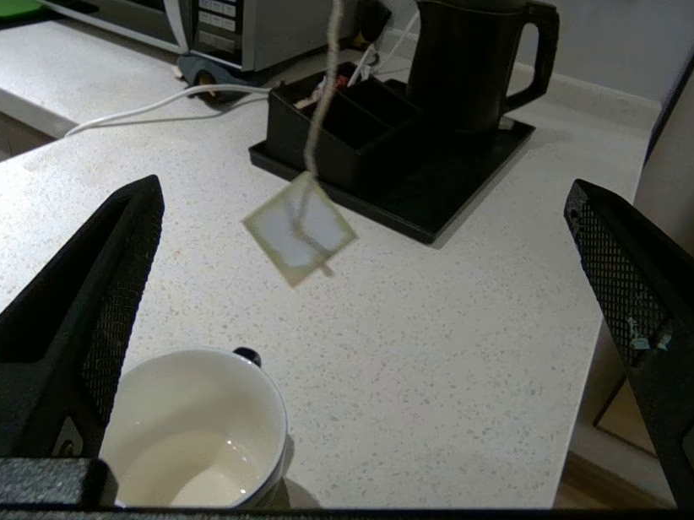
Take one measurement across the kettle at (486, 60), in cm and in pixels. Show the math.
Physical span ≈ 18.1 cm
Opposite edges: (415, 53), (552, 67)
Span in the image = √((552 - 415)² + (67 - 53)²) = 138 px
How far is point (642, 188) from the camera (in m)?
0.879
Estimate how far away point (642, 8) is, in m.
0.821
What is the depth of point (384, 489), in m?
0.334
